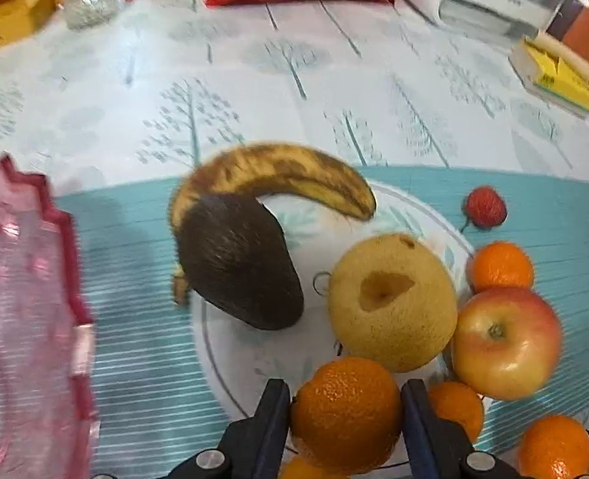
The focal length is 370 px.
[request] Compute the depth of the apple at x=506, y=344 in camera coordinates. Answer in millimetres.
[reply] About 162 millimetres.
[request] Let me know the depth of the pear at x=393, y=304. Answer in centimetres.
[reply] Somewhere near 16.6 centimetres.
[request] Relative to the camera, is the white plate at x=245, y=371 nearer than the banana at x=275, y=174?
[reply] yes
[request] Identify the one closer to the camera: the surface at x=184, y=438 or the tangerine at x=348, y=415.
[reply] That would be the tangerine at x=348, y=415.
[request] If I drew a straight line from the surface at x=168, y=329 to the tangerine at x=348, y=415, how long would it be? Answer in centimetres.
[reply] I'd say 13.1 centimetres.
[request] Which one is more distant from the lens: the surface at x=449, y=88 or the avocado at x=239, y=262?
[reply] The surface at x=449, y=88 is deeper.
